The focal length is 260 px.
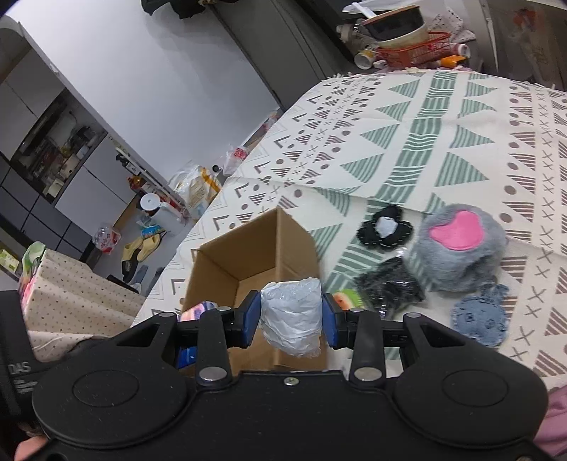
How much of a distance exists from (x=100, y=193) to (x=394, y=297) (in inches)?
104.25

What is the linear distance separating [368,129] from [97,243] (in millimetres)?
2466

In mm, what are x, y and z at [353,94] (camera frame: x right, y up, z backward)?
(150, 334, -565)

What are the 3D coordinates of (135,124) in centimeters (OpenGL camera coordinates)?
(-82.2, 57.4, -113.2)

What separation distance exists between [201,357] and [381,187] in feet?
1.187

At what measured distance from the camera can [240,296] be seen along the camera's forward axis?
0.403 metres

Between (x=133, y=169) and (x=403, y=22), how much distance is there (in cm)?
166.6

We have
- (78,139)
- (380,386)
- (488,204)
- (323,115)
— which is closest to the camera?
(380,386)

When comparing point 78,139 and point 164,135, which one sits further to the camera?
point 78,139

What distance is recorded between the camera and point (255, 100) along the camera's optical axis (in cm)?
158.5

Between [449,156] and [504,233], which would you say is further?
[449,156]

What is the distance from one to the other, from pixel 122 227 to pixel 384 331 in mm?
2698

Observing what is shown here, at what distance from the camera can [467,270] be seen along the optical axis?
0.676 feet

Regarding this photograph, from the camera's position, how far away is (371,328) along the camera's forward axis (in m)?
0.081

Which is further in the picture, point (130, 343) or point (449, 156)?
point (449, 156)

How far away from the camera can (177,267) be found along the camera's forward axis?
1.791 feet

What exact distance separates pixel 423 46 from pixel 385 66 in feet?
0.642

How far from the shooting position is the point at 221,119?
1.467m

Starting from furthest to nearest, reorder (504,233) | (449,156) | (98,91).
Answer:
(98,91) → (449,156) → (504,233)

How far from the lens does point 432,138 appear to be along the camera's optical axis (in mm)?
371

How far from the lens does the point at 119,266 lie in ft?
5.960

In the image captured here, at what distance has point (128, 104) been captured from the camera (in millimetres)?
1068

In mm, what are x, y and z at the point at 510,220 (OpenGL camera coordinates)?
(264, 16, -237)
